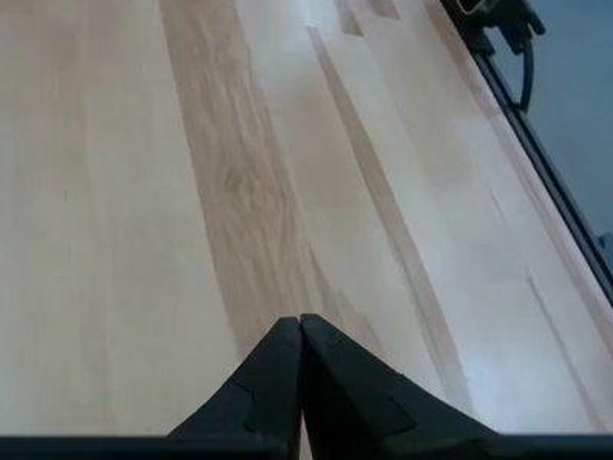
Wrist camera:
What's the camera depth reading for the spot at pixel 153,227?
A: 19 cm
B: 56 cm
C: 27 cm
D: 39 cm
Answer:
A
Check: the spot at pixel 51,85 nearer than 12 cm to camera?
A: No
B: Yes
Answer:
A
Estimate the camera's range to the spot at pixel 2,98.
A: 19 cm
B: 9 cm
C: 4 cm
Answer:
A
Give me the range from the camera to the spot at pixel 406,397.
A: 63 cm
B: 14 cm
C: 7 cm
D: 30 cm
Answer:
C
How far is the spot at pixel 362,105 from where the picture was taken?
A: 17 cm
B: 29 cm
Answer:
B
Depth to the spot at pixel 71,0, please.
A: 37 cm
B: 9 cm
C: 15 cm
D: 23 cm
Answer:
D
How far apart are the spot at pixel 406,397 and the spot at pixel 51,85 in real space, point to point?
A: 13 cm
B: 30 cm
C: 20 cm
D: 9 cm
Answer:
C
